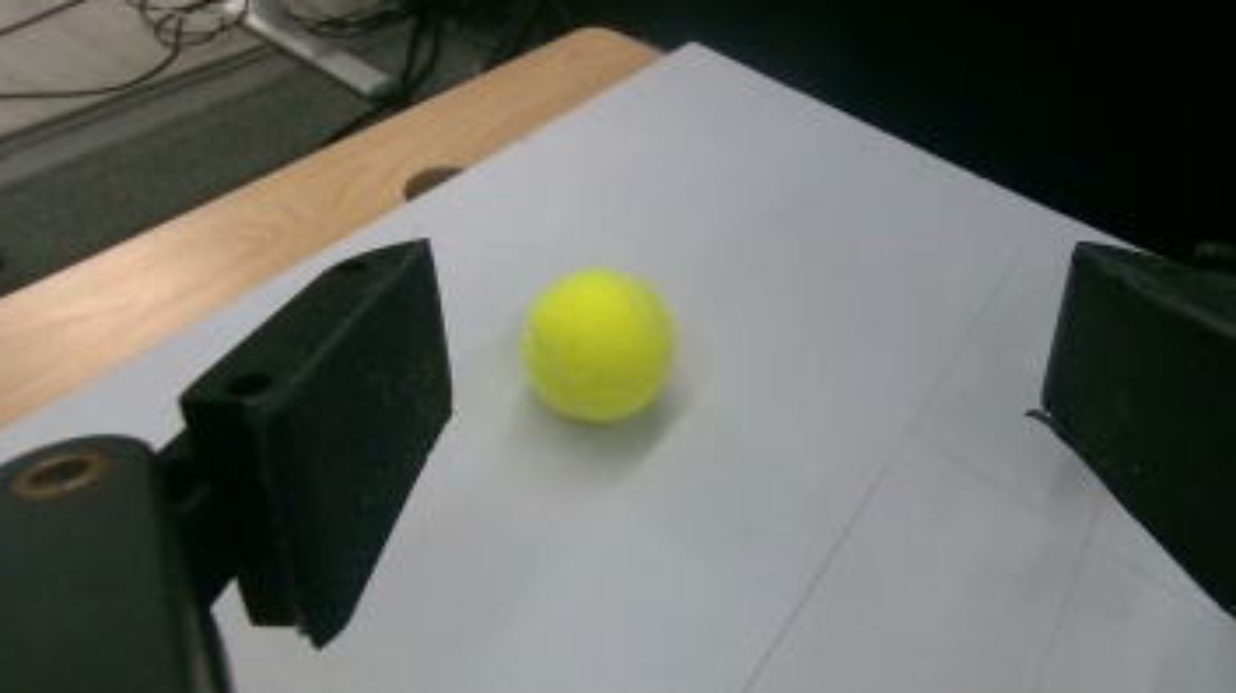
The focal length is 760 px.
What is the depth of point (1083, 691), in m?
0.298
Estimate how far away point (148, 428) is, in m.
0.317
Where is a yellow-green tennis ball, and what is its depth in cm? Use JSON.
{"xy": [600, 330], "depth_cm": 30.9}
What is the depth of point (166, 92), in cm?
160.1
